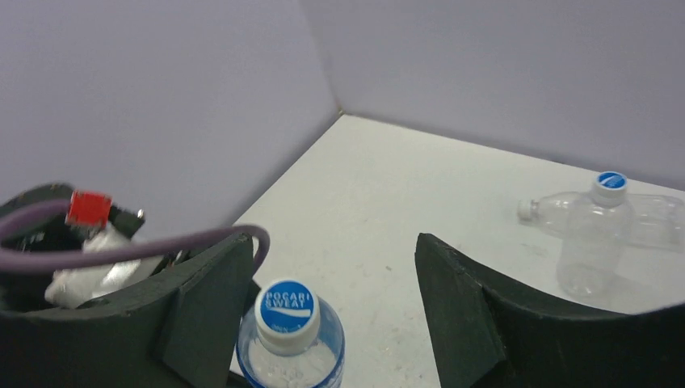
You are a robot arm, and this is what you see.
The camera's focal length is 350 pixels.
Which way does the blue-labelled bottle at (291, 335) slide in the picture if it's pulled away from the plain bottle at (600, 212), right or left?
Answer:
left
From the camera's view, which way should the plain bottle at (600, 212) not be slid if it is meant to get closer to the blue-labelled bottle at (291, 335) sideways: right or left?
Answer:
right
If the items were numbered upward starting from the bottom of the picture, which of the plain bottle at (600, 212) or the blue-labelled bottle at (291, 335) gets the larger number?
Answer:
the plain bottle
